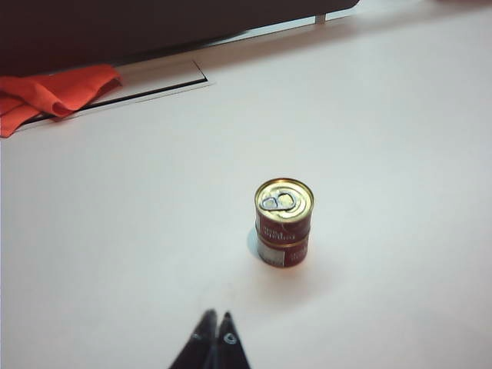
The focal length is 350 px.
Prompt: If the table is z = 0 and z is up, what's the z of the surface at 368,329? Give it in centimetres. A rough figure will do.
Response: 0 centimeters

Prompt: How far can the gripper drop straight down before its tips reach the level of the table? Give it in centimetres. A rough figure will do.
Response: 21 centimeters

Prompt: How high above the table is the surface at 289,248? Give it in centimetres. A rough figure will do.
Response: 3 centimeters

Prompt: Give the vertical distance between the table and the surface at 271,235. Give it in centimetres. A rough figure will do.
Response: 5 centimeters

